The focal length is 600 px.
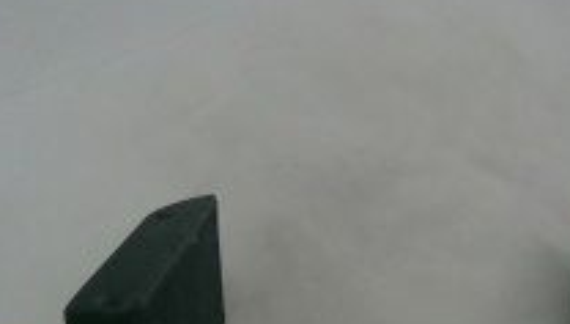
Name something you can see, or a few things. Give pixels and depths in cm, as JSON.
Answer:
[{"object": "fabric", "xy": [404, 122], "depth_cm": 12.6}]

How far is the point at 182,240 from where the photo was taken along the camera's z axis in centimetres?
8.1

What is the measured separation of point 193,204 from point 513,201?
0.203ft

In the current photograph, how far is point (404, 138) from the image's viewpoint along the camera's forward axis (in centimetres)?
12.4

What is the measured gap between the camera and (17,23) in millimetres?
159

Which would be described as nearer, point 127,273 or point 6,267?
point 127,273

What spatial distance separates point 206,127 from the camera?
0.132m

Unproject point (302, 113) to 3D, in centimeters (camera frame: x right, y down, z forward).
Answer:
(0.4, -1.0, 13.1)

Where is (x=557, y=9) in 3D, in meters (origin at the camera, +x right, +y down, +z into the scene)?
(0.065, -0.037, 0.139)

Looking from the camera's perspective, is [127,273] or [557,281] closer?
[127,273]

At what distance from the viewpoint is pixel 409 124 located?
126 millimetres

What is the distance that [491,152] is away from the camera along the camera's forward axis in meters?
0.119

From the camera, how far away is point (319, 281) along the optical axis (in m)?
0.109

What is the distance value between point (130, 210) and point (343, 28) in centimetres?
6.5

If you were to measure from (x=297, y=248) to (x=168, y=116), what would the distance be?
4.4cm

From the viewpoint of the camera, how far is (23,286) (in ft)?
0.380

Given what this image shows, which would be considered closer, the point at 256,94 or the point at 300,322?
the point at 300,322

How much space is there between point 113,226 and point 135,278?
0.052 meters
